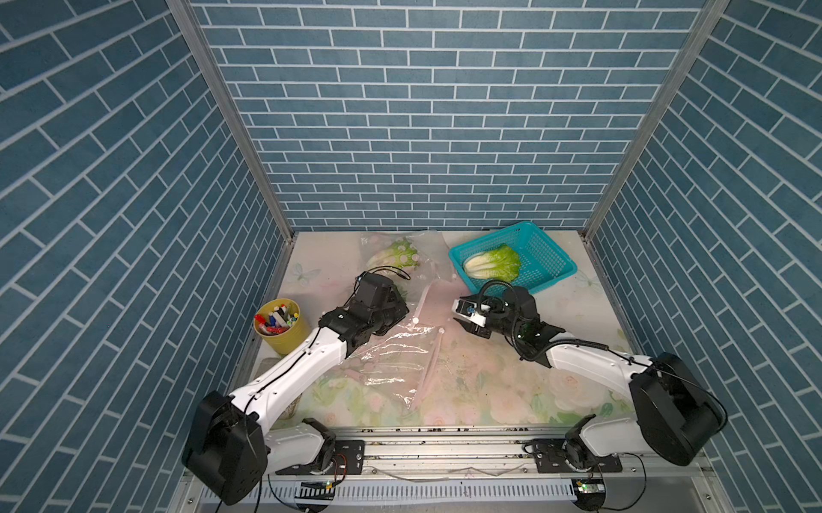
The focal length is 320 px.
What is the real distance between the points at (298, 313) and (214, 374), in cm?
28.1
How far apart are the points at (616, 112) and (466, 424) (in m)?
0.961
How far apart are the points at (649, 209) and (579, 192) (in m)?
0.241
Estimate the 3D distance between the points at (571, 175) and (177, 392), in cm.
126.4
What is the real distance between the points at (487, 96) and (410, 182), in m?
0.367
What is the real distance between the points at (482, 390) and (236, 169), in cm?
96.3
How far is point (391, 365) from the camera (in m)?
0.903
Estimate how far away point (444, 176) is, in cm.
107.3
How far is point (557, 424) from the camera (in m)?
0.814
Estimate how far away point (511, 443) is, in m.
0.787
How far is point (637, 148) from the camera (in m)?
0.973
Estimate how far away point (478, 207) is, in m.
1.177
